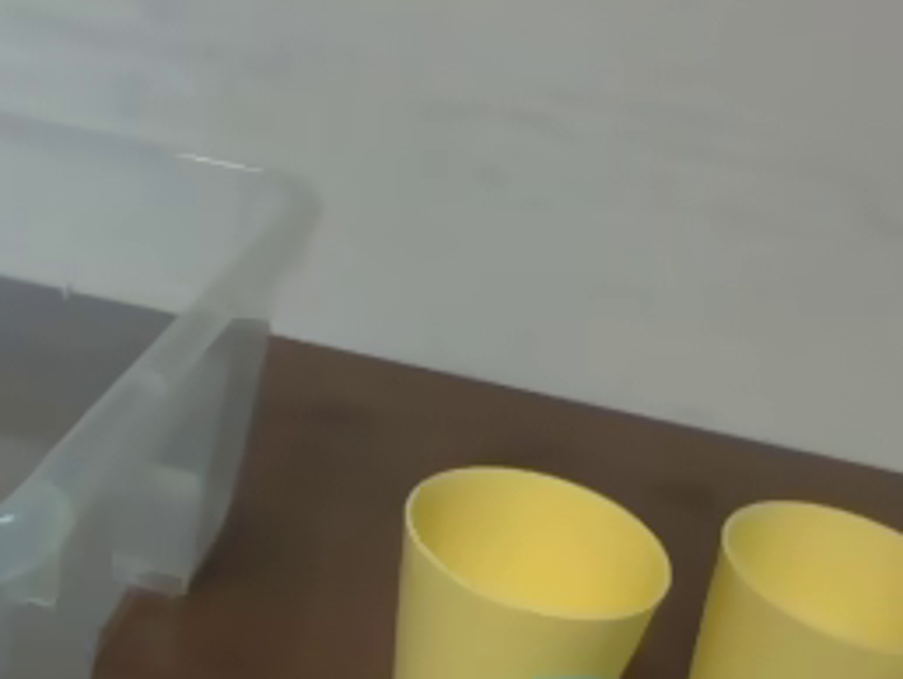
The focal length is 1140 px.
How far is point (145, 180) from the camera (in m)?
0.40
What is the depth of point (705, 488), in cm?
55.2
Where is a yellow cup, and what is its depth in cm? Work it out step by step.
Position in the image: (540, 572)
Edge pixels: (397, 620), (637, 641)
Size in the image = √((637 - 397)² + (641 - 620)²) = 241 px
Actual size ≈ 6.8 cm
Distance = focal length · actual size / size in the image = 1140 · 6.8 / 241 = 32.2 cm
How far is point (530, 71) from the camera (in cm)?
53.5
